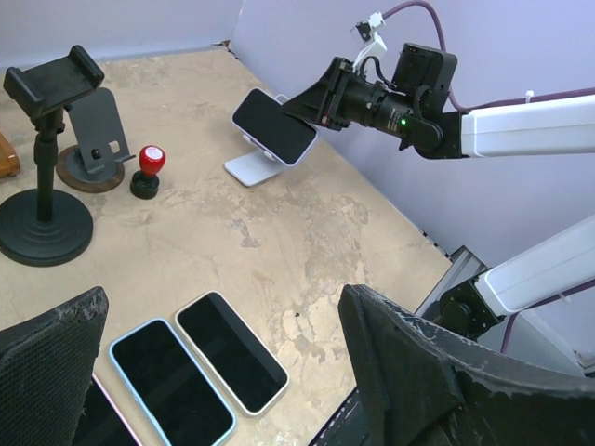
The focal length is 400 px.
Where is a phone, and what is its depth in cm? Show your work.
Position in the image: (250, 372)
Endpoints: (192, 301), (273, 401)
Span in the image = √((273 − 192)² + (401 − 301)²) = 129 px
Real span ≈ 15.1 cm
Depth = focal length × real span ÷ span in the image = 400 × 15.1 ÷ 129 = 46.8 cm
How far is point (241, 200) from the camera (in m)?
0.657
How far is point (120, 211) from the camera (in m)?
0.552
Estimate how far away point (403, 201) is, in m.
0.859
